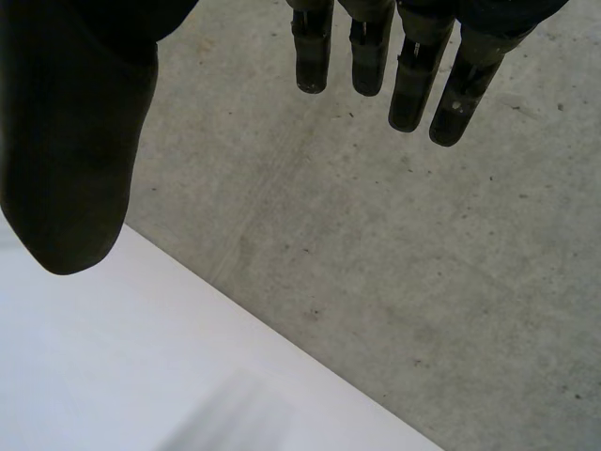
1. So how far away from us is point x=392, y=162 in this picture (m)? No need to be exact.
0.66 m
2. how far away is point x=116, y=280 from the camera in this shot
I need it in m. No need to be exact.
0.59 m
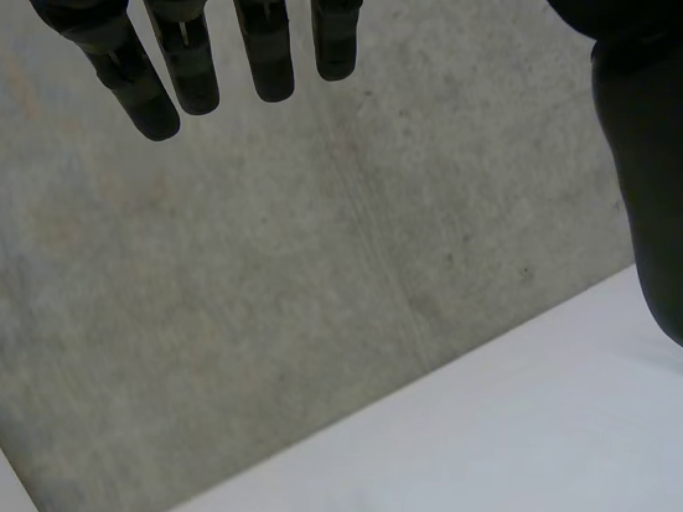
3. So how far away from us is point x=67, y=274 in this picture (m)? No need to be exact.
0.64 m
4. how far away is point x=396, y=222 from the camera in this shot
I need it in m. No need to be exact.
0.73 m
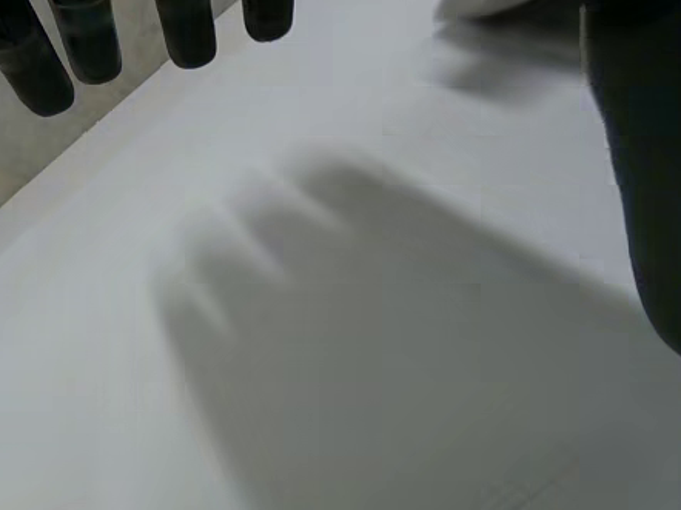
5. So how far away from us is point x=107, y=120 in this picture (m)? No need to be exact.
0.53 m
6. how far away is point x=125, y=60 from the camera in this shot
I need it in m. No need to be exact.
0.55 m
